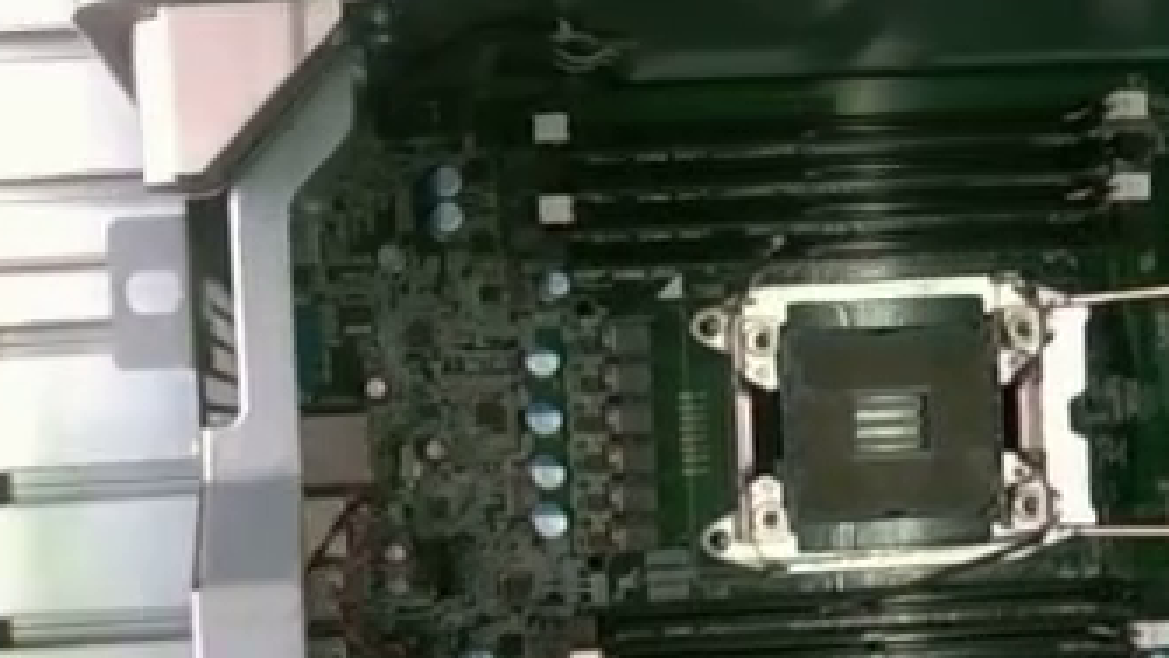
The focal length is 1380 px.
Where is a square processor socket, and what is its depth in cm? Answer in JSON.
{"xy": [894, 414], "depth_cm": 36.2}
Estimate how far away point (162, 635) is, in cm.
37.9
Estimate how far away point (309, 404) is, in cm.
34.2
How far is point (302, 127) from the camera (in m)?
0.223
